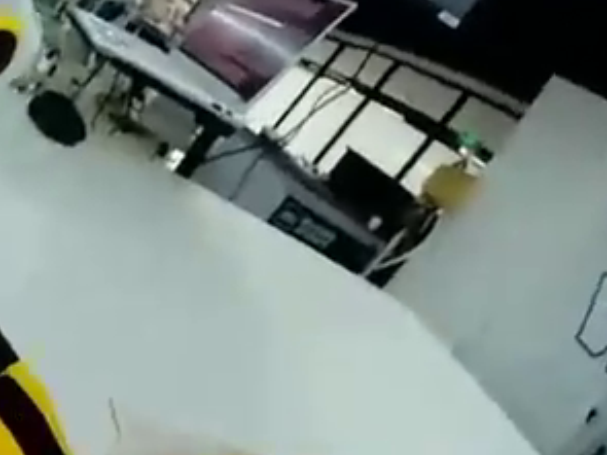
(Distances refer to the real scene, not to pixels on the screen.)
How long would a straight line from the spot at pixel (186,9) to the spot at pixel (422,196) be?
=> 12.5 feet.
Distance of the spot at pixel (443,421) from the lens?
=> 1.8 feet.
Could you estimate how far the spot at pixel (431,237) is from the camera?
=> 9.8 feet.
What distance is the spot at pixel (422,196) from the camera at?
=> 9.1 feet.
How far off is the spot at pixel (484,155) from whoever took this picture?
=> 11.9 feet.
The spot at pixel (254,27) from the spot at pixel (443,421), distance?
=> 2.3 feet.
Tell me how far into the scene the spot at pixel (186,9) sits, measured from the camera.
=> 15.5 feet.
